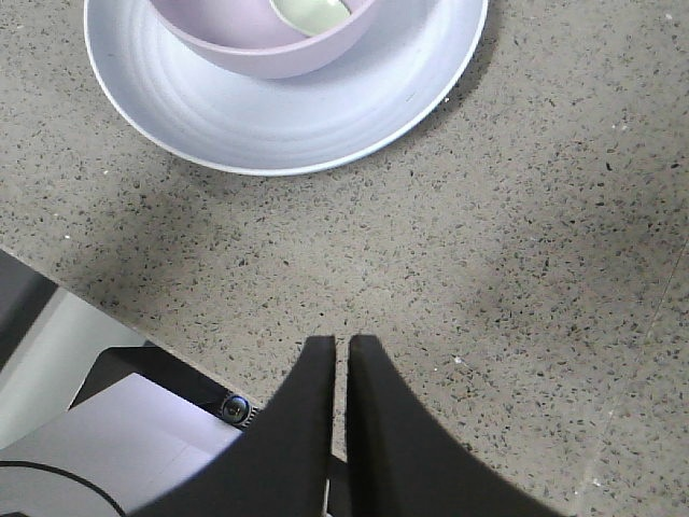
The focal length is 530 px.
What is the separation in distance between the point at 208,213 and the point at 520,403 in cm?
18.3

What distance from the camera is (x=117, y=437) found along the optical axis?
2.031 ft

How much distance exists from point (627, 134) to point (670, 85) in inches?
1.52

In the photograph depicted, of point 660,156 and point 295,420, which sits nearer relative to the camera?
point 295,420

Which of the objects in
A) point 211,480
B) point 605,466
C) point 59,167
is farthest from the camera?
point 59,167

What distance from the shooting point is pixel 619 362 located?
24.9 cm

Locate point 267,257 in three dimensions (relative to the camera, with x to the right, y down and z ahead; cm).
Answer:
(-4.2, 0.9, 27.5)

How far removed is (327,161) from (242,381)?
0.116 metres

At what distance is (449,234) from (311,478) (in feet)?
0.711

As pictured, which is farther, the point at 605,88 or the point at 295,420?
the point at 605,88

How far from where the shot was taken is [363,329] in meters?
0.261

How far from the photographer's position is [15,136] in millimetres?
308

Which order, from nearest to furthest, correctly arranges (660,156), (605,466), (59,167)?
(605,466), (660,156), (59,167)

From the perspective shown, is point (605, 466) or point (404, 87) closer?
point (605, 466)

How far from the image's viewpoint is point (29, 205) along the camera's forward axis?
0.963 ft

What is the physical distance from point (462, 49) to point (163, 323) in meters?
0.209

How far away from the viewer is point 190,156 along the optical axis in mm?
265

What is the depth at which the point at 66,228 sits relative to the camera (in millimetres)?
288

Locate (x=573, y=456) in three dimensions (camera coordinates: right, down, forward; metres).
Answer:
(0.100, 0.097, 0.240)

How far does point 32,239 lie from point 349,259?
172 millimetres

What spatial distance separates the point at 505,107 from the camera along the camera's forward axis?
291 millimetres

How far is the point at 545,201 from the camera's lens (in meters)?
0.274

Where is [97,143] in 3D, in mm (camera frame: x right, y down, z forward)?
(-143, -55, 303)
